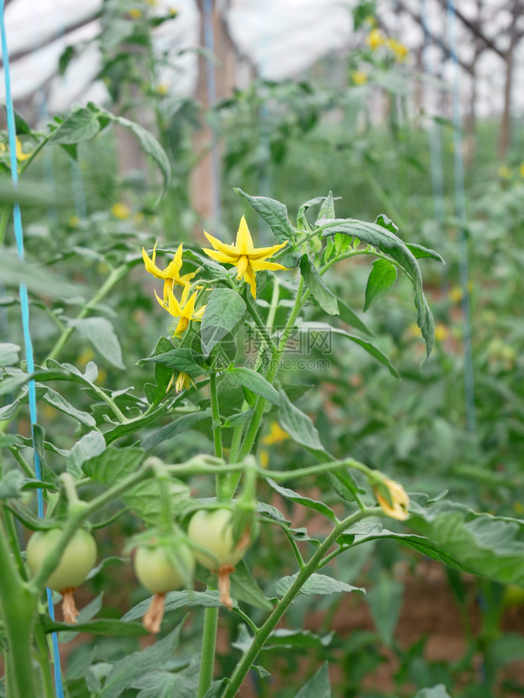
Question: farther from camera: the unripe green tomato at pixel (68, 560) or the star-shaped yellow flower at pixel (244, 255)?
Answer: star-shaped yellow flower

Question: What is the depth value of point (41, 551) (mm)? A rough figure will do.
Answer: 282

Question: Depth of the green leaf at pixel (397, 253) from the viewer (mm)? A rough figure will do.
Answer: 326

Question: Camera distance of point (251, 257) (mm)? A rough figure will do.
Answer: 325

